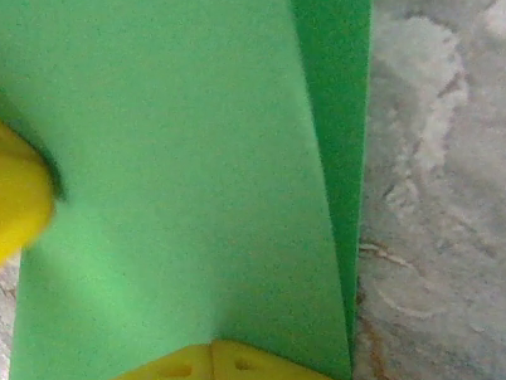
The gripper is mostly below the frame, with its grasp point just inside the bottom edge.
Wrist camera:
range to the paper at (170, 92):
8 cm
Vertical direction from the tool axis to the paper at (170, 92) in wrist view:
up
